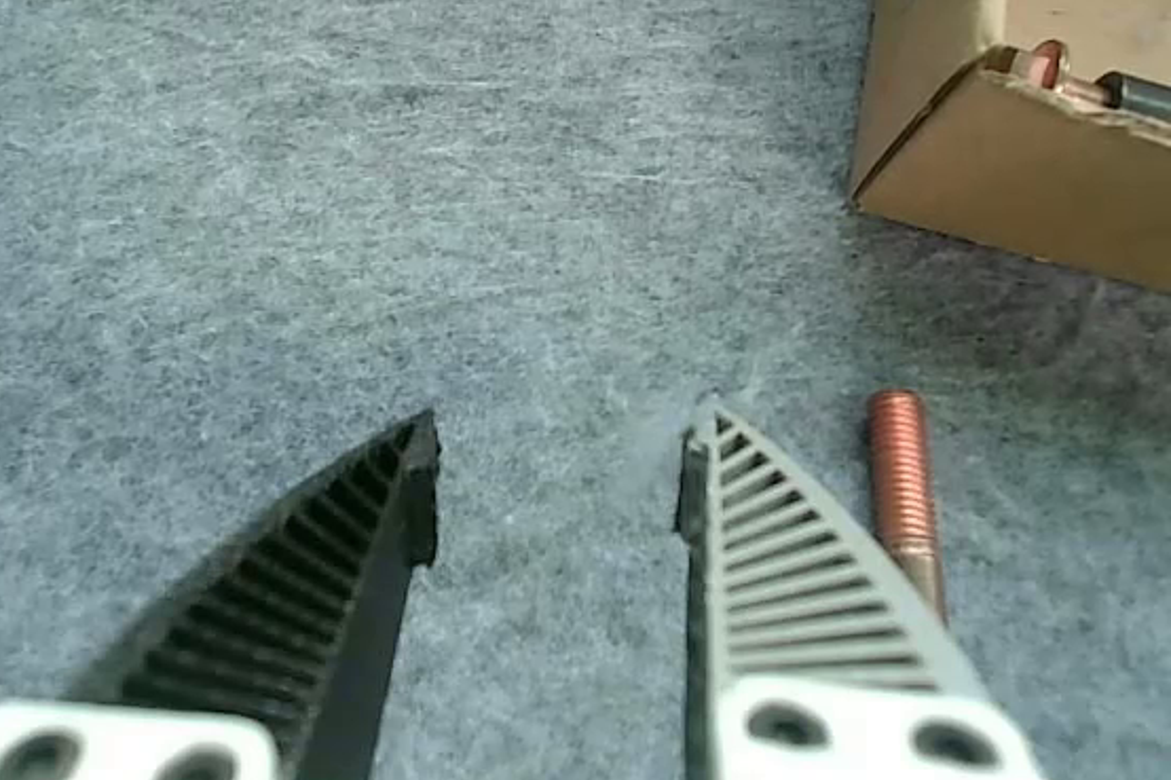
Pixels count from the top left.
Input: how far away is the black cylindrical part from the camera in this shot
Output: approx. 18.5 cm
